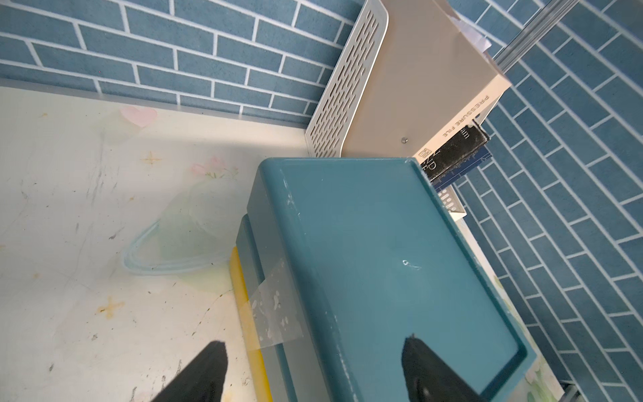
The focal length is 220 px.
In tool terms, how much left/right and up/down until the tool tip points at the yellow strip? 6.6cm to the left and 18.2cm down
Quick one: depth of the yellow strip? approx. 26.3cm
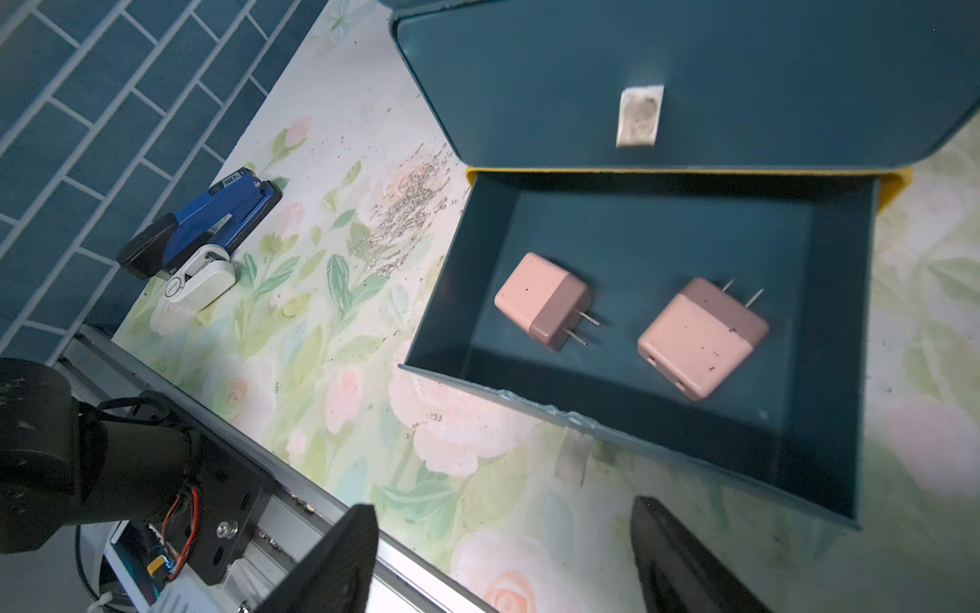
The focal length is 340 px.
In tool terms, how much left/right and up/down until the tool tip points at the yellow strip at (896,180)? 15.0cm to the right and 7.3cm up
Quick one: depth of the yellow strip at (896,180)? approx. 12.8cm
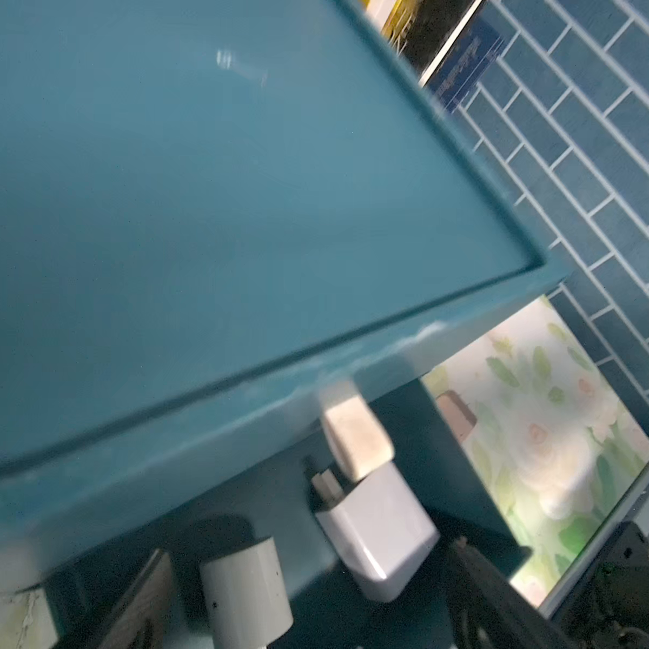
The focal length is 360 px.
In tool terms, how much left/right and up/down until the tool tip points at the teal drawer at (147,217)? 3.4cm to the left and 7.6cm up
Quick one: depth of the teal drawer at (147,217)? approx. 7.8cm
